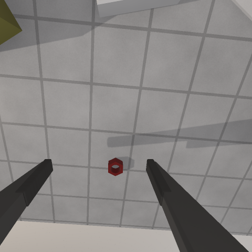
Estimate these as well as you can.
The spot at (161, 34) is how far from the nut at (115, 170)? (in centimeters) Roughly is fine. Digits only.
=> 14
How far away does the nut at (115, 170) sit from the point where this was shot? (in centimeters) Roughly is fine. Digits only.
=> 14
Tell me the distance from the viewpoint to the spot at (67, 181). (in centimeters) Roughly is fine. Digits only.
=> 14
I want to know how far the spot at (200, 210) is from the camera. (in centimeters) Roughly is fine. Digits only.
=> 6
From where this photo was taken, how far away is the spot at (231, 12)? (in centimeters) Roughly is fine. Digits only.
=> 11
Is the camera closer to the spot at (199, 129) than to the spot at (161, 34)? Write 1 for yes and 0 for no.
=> 0
